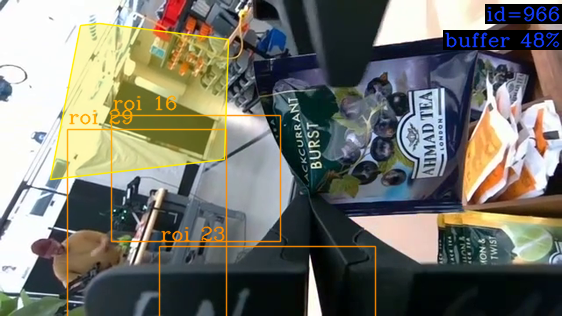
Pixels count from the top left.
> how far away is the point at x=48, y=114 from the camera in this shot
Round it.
3.8 m
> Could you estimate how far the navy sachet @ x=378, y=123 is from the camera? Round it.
0.1 m
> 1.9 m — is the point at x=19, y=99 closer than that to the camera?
No
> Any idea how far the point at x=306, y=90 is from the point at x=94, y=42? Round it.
5.4 m
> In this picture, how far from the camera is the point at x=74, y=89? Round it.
4.1 m
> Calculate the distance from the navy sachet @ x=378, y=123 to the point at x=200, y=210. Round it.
2.8 m
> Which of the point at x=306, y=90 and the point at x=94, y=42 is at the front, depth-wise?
The point at x=306, y=90
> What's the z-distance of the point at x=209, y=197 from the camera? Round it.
4.2 m
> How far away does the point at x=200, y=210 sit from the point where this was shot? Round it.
2.7 m
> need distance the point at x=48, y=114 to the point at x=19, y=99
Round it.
0.3 m
